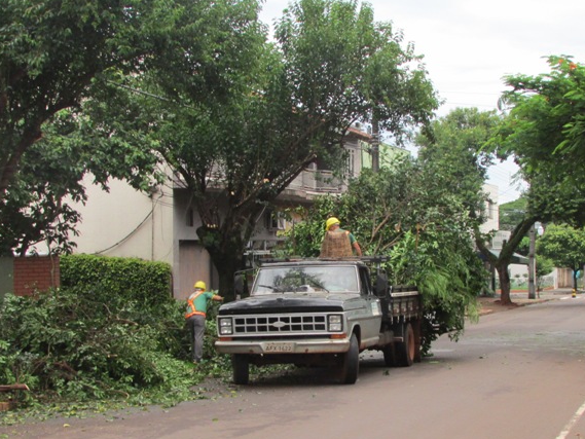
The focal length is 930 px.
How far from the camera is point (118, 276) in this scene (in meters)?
28.8

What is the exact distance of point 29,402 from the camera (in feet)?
41.5

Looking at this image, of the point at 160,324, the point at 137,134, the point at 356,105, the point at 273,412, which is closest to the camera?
the point at 273,412

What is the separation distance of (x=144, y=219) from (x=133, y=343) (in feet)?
62.5

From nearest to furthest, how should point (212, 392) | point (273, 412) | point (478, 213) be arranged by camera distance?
point (273, 412), point (212, 392), point (478, 213)

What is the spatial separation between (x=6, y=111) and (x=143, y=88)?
22.3 feet

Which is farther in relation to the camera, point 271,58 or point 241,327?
point 271,58

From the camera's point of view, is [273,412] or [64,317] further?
[64,317]

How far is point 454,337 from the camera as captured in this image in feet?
67.3

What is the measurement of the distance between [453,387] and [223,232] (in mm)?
13470

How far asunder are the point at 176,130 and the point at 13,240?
5.08m

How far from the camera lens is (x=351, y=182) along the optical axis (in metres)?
19.3

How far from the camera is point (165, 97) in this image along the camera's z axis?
2063cm

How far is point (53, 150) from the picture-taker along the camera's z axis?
19706mm

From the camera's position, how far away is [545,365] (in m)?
17.7

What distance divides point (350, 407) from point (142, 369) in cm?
355

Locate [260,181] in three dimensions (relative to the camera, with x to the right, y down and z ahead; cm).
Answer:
(-88, -106, 2618)

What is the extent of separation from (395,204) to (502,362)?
3855 mm

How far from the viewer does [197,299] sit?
58.6 feet

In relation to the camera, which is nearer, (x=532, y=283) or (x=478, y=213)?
(x=478, y=213)

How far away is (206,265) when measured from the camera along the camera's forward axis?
116 feet

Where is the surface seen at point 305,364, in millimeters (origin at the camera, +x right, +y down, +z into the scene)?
(221, 2379, 15272)

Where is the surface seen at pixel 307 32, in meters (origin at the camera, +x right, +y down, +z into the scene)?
(0.42, -4.94, 24.81)
